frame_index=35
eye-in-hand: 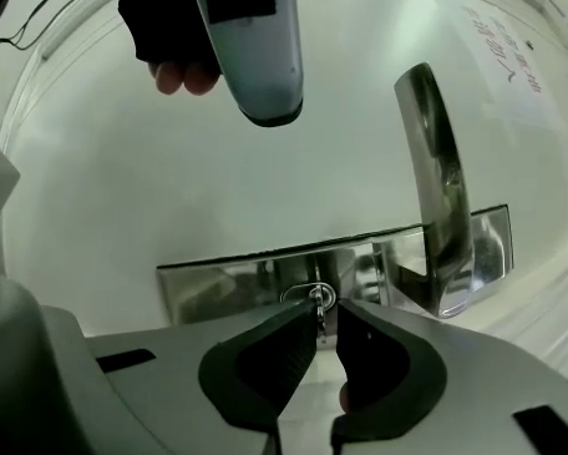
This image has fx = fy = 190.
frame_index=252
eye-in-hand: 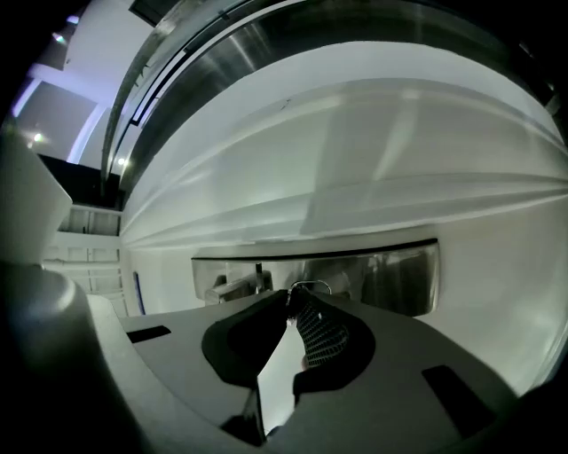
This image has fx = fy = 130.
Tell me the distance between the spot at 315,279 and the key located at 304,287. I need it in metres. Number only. 0.013
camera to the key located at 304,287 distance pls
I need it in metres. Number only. 0.118
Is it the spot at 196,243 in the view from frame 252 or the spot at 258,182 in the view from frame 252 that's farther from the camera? spot at 196,243 in the view from frame 252
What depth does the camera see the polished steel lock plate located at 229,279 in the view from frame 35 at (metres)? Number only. 0.143
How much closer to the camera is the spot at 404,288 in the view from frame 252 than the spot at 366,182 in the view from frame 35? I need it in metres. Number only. 0.044
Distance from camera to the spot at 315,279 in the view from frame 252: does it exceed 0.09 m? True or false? True.
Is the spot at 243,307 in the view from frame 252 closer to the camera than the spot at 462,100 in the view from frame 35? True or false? True.
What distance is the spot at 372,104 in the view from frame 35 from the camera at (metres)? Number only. 0.130
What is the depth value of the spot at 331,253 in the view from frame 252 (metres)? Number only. 0.119
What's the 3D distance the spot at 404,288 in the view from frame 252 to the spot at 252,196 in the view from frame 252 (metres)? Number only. 0.158
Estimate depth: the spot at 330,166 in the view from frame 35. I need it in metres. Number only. 0.136
